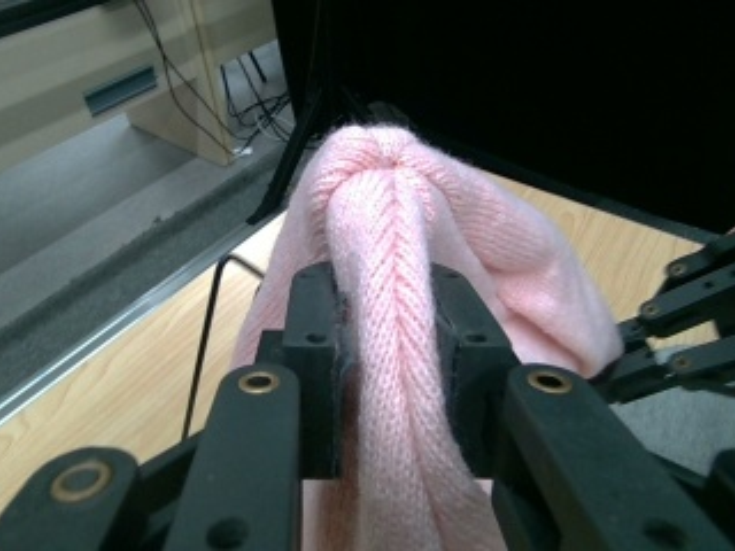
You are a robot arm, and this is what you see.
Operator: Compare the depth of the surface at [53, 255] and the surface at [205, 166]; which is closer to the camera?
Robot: the surface at [53, 255]
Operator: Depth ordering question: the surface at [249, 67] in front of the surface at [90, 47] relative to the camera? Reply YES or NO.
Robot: NO
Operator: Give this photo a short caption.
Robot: Robot gripper holding knitted fabric
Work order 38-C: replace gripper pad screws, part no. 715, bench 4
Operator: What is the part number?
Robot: 715
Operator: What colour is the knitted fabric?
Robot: Light pink
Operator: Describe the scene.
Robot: A black robotic gripper pinches a soft knitted item above a light wood tabletop. Part of another black jointed mechanism reaches in from the right. Behind the table are a grey floor, some loose cables and a large black area.
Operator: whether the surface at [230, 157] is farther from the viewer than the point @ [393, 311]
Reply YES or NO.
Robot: YES
